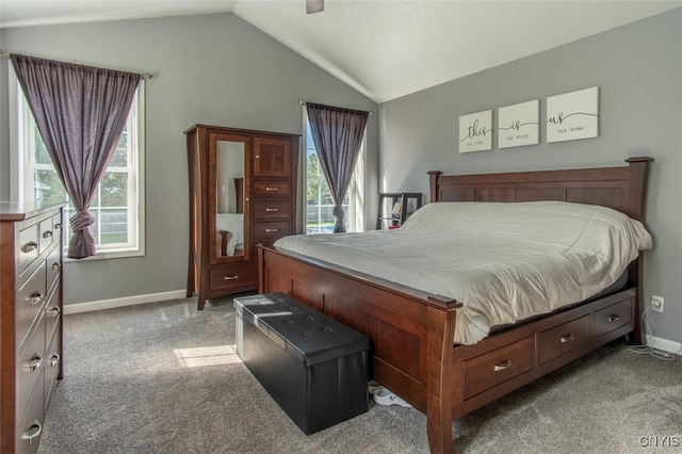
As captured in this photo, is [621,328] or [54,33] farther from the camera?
[54,33]

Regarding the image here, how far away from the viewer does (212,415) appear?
1872 mm

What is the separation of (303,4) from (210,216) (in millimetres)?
2195

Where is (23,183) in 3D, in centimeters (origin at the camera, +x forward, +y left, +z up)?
(320, 264, 36)

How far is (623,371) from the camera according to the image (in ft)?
7.72

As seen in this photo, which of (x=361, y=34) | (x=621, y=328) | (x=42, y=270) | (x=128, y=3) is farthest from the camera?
(x=361, y=34)

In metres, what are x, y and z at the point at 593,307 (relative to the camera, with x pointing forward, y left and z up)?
(2.29, -1.50, -0.48)

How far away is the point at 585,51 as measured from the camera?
3.02 meters

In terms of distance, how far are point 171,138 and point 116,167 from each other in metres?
0.57

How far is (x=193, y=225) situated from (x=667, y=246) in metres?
3.96

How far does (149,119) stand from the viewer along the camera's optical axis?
3.69 m

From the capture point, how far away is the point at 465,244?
259 centimetres

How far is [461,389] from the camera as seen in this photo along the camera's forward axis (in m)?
1.61

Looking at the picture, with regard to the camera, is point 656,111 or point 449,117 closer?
point 656,111

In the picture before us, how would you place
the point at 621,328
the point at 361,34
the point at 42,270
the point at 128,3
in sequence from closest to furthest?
the point at 42,270
the point at 621,328
the point at 128,3
the point at 361,34

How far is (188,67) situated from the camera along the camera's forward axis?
3861 mm

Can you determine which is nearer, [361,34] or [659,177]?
[659,177]

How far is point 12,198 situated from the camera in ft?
10.3

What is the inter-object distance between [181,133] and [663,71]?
399 cm

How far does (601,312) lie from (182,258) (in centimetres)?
361

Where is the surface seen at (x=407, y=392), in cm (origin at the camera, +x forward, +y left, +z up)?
(172, -30, -74)

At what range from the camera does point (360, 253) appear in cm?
229

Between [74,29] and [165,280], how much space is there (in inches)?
93.9
